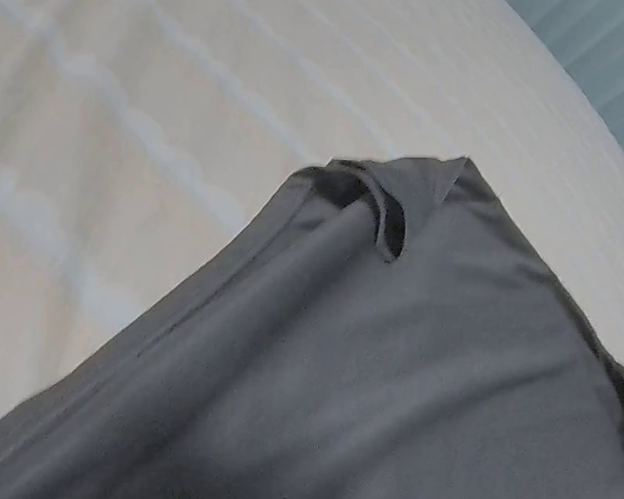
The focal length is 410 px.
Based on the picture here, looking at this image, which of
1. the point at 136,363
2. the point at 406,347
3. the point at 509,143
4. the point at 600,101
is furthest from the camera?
the point at 600,101

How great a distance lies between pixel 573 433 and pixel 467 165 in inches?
9.24

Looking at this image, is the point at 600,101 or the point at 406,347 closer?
the point at 406,347

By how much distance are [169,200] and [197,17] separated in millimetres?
156

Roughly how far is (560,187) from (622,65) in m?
1.122

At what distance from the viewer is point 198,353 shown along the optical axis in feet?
0.511

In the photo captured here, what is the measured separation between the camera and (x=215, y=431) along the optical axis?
146 mm

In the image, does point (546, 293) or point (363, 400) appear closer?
point (363, 400)

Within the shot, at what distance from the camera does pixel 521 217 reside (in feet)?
1.262

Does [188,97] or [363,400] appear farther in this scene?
[188,97]

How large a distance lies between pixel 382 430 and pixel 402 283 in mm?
89

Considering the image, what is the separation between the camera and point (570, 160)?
0.595m

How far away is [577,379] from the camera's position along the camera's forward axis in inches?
12.55

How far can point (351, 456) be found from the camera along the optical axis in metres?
0.173

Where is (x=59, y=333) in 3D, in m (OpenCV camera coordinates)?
(-0.096, 0.029, 0.136)

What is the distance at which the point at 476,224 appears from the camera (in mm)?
314

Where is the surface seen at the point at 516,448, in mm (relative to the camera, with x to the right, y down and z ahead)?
(140, 128, 237)

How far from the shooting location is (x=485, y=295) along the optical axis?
11.19 inches

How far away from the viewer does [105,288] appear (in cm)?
15.4

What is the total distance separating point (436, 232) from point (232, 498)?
21.6 cm

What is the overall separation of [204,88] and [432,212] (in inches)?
6.63

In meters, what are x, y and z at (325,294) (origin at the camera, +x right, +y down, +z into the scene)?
(0.007, 0.022, 0.204)

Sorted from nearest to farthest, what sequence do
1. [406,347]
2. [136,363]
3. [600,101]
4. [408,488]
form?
[136,363]
[408,488]
[406,347]
[600,101]
